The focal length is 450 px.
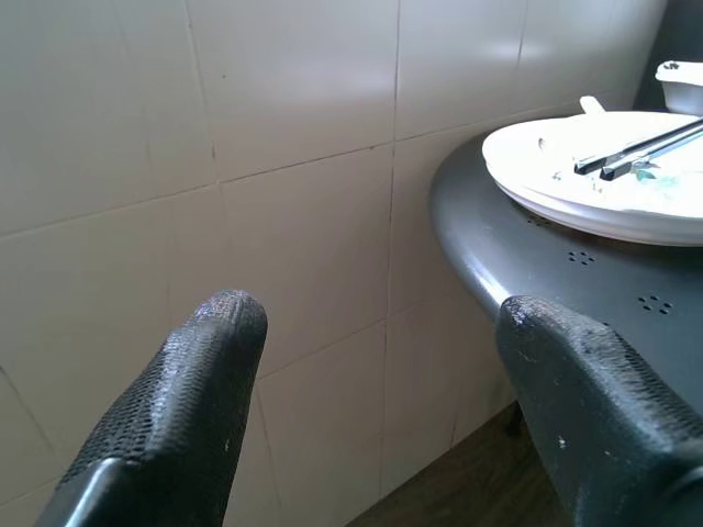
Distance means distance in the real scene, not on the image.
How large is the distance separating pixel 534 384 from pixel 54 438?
0.436 m

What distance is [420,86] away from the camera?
17.37 inches

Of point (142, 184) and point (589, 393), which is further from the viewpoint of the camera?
point (142, 184)

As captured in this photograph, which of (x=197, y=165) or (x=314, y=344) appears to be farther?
(x=314, y=344)

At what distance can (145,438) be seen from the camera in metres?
0.058

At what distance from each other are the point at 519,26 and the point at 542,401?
1.692 feet

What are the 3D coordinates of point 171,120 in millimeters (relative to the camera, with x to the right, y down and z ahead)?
(-130, -106, 319)

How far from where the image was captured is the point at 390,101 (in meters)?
0.429

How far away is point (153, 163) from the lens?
12.83 inches

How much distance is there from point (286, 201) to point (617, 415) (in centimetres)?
37.0

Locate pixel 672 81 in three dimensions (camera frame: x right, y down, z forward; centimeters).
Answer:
(40.2, -23.4, 55.5)

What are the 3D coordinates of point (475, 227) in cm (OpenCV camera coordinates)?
(9.7, -3.1, 35.5)

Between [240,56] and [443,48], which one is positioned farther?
[443,48]

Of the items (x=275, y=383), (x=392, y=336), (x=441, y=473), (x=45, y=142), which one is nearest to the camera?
(x=45, y=142)

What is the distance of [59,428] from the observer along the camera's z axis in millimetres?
382

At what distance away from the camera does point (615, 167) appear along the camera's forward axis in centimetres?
31.0

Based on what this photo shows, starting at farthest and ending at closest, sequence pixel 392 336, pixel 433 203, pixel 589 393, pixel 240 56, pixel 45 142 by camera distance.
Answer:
1. pixel 392 336
2. pixel 433 203
3. pixel 240 56
4. pixel 45 142
5. pixel 589 393

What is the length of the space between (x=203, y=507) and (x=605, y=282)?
28.7 centimetres

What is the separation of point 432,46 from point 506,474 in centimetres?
82.2

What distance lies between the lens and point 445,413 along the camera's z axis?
83.8cm

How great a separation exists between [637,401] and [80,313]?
38.0 centimetres

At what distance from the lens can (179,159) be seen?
1.103 ft

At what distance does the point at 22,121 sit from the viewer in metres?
0.270
